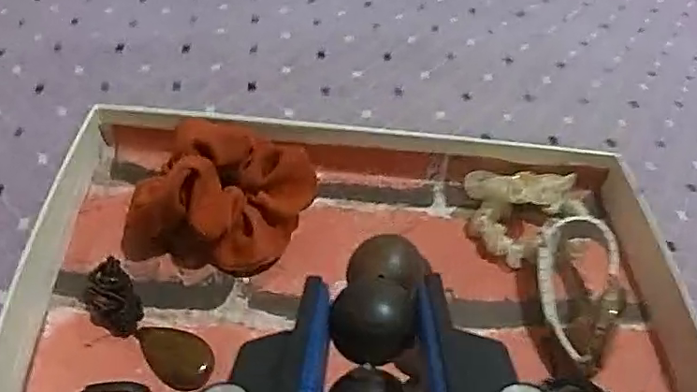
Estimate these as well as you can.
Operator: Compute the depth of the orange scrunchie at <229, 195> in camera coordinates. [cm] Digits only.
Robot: 27.9
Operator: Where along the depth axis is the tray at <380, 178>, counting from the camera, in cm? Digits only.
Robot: 35.0
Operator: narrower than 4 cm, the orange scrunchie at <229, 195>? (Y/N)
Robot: N
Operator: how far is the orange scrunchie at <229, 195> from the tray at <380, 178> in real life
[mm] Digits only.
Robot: 104
